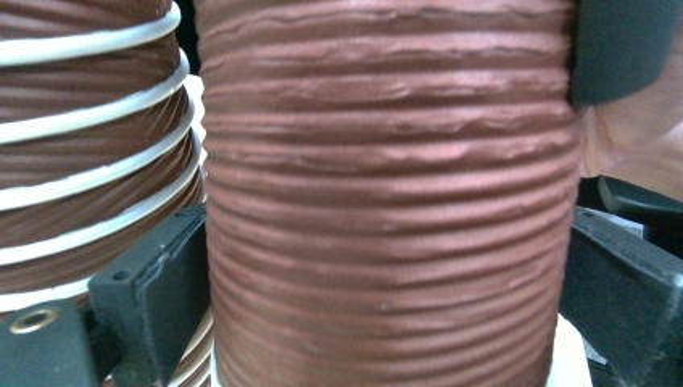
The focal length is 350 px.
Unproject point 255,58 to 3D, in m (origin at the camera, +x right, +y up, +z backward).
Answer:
(-0.012, 0.019, -0.048)

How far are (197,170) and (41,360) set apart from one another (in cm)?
7.3

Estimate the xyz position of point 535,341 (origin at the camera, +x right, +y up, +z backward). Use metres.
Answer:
(0.033, -0.025, -0.059)

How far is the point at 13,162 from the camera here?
0.071 m

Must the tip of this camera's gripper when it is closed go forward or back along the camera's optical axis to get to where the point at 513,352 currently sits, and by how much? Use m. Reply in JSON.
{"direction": "back", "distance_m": 0.057}

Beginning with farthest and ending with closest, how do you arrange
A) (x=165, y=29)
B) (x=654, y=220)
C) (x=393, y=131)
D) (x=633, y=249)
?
(x=654, y=220) → (x=165, y=29) → (x=633, y=249) → (x=393, y=131)

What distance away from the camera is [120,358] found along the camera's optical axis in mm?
61

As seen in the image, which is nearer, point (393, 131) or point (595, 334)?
point (393, 131)

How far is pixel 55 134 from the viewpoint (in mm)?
74

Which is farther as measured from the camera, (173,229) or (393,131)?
(173,229)

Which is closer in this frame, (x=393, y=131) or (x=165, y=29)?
(x=393, y=131)

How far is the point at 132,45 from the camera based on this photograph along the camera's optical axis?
79mm

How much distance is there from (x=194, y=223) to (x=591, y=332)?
8.9 cm

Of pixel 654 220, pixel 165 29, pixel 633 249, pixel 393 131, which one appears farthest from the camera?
pixel 654 220

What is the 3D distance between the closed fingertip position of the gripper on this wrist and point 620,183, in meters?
0.310

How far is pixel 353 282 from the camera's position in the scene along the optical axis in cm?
5.0

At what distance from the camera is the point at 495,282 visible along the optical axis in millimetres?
52

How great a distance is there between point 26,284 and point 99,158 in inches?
1.47

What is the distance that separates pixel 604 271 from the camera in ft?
0.221

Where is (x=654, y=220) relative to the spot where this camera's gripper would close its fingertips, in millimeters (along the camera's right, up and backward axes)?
(257, -15, -181)

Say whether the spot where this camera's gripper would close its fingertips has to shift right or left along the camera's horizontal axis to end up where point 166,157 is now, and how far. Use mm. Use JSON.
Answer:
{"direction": "left", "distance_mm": 60}

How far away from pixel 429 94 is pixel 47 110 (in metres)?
0.076

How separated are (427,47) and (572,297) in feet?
0.222

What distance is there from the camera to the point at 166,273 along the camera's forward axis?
0.214 ft

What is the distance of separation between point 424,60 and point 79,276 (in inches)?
3.96

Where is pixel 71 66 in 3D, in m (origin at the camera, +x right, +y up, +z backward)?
(-0.056, 0.026, -0.071)

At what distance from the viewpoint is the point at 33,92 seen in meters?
0.069
